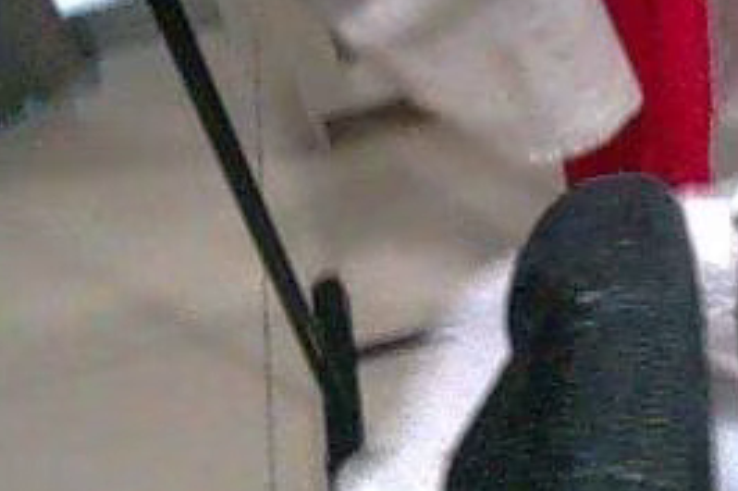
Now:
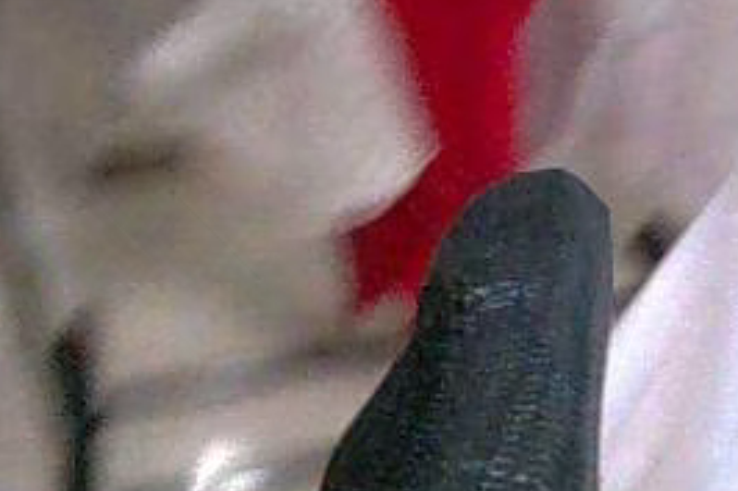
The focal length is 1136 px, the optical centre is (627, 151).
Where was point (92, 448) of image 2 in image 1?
[355, 384]
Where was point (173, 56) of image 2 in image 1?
[386, 9]
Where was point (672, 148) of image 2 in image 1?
out of view
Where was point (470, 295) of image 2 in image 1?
on the gripper
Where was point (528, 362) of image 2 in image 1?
on the gripper
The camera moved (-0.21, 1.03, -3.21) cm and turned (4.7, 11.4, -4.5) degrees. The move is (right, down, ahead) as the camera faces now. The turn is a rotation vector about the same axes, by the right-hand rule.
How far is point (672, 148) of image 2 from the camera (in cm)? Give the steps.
Same point in image 1: out of view, so can't triangulate
Depth ≈ 101.4 cm
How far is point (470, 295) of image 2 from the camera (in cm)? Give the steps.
Same point in image 1: it moves with the camera, so can't triangulate
Depth ≈ 7.4 cm
